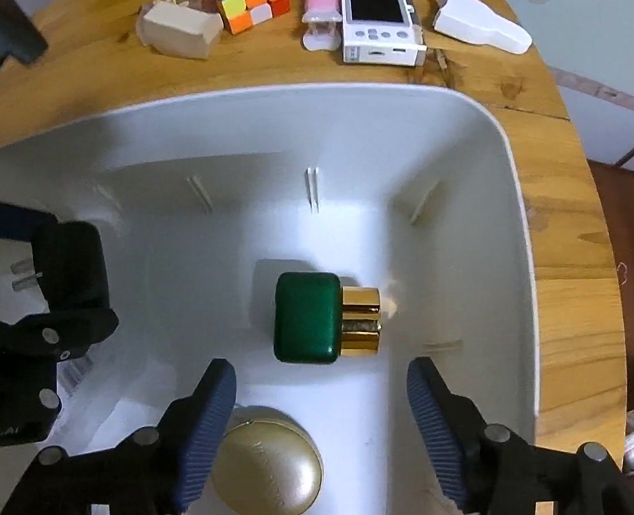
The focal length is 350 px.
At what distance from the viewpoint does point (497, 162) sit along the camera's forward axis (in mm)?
106

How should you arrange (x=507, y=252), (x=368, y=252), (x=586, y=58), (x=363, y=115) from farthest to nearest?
(x=586, y=58) → (x=368, y=252) → (x=363, y=115) → (x=507, y=252)

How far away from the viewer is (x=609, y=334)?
0.539 feet

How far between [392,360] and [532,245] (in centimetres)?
10.9

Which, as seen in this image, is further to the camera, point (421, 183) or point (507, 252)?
point (421, 183)

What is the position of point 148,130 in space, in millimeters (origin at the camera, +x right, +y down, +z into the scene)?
(-71, -54, 130)

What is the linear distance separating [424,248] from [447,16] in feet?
0.623

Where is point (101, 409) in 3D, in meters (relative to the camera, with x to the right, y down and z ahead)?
(-0.126, 0.087, 0.165)

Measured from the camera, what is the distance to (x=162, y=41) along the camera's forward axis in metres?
0.218

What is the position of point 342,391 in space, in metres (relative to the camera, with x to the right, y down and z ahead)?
(0.013, 0.066, 0.165)

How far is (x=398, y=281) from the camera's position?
0.179 metres

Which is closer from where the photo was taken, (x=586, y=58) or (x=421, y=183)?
(x=421, y=183)

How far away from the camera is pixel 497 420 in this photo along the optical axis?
9.8 cm

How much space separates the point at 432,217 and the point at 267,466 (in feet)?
0.472

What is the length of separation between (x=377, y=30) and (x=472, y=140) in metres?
0.142

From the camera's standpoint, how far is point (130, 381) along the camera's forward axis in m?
0.170

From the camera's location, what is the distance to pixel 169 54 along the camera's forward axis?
23.7cm

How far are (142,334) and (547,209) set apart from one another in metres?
0.254

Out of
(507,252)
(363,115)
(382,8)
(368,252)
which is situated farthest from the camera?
(382,8)

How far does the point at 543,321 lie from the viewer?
0.170 m

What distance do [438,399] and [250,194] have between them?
14.0cm

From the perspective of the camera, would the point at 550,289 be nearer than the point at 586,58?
Yes

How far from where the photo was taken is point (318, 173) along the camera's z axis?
16.6cm
